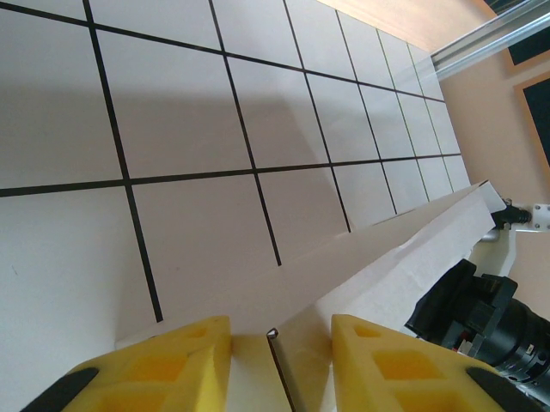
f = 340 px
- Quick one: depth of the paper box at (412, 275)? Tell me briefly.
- Somewhere near 0.141 m.
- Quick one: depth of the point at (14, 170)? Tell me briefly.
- Somewhere near 0.163 m.
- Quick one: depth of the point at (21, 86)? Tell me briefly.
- Somewhere near 0.173 m.
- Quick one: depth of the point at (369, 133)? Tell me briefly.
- Somewhere near 0.401 m.
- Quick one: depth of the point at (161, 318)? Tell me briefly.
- Somewhere near 0.193 m.
